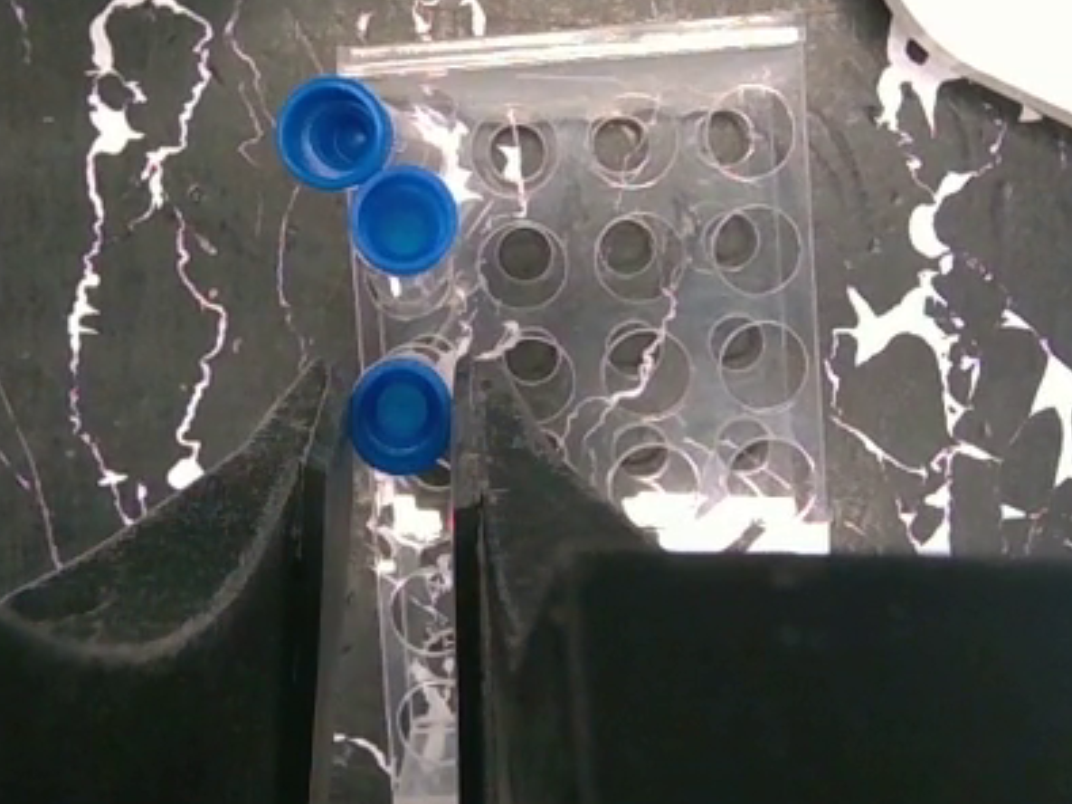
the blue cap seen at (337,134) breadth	1.3 centimeters
